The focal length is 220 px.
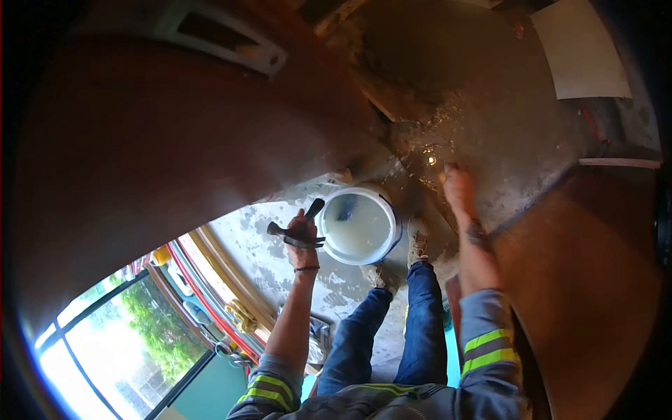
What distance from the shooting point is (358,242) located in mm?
850

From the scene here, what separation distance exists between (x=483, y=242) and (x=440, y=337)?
0.298m

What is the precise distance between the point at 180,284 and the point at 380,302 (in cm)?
191.5

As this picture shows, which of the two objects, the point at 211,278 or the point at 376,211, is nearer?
the point at 376,211

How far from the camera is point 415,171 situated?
978 millimetres

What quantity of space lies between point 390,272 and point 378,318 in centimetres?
33.8

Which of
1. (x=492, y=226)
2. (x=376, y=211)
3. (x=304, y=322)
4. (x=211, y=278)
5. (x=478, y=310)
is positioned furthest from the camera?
(x=211, y=278)

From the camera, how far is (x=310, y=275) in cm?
48.3

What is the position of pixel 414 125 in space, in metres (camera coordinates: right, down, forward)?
(0.343, -0.427, 0.902)

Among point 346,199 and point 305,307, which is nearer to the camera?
point 305,307

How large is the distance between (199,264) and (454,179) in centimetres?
168.9

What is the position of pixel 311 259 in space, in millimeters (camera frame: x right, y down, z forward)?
(-68, 97, 484)

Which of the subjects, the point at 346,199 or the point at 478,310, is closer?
the point at 478,310

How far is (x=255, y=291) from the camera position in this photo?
1421mm

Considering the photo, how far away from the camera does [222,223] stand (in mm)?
1330

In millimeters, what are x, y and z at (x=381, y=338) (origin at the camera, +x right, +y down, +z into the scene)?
(270, 804, 1248)

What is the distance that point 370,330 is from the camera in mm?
678

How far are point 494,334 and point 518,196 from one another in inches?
38.71

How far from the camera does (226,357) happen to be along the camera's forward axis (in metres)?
1.575

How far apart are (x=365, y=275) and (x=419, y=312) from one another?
52.7 centimetres

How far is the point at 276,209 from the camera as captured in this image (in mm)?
1166

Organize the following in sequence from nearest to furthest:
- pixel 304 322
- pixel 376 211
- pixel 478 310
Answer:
pixel 478 310 → pixel 304 322 → pixel 376 211

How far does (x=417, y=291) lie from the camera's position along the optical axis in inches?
27.02
